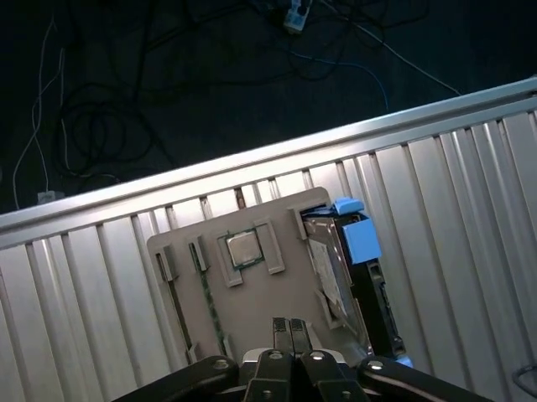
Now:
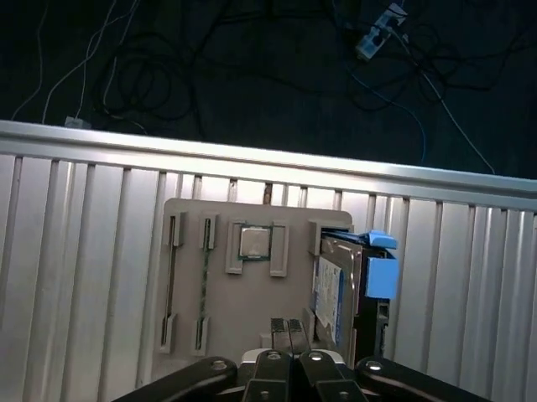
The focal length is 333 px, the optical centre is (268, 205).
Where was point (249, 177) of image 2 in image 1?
[216, 189]
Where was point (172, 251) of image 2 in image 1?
[170, 287]
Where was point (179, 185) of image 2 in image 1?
[153, 222]
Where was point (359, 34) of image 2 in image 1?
[283, 11]
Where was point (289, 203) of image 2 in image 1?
[263, 200]
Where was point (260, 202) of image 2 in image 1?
[236, 208]
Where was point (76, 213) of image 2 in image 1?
[67, 284]
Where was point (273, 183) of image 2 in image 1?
[241, 186]
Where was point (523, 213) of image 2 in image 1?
[486, 124]
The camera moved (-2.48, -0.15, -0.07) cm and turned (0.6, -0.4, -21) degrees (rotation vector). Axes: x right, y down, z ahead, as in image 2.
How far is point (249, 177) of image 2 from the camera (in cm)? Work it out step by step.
Same point in image 1: (216, 189)
Lens distortion: small
With the camera's turn undone = (216, 189) rotated by (-0.6, 0.4, 21) degrees = (227, 175)
Disparity in x = 227 - 249 = -22 px
Pixels from centre = 227 - 268 = -41 px
Depth = (focal length × move right - pixels from centre × move ahead) / disparity = (333 × (-2.48) - (-41) × (-0.07)) / (-22) = (-825.84 - 2.87) / (-22) = -828.71 / (-22) = 37.7 cm
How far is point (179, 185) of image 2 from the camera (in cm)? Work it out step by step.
Same point in image 1: (153, 222)
Lens distortion: small
With the camera's turn undone = (153, 222) rotated by (-0.6, 0.4, 21) degrees = (156, 184)
Disparity in x = 156 - 179 = -23 px
Pixels from centre = 156 - 268 = -112 px
Depth = (focal length × move right - pixels from centre × move ahead) / disparity = (333 × (-2.48) - (-112) × (-0.07)) / (-23) = (-825.84 - 7.84) / (-23) = -833.68 / (-23) = 36.2 cm
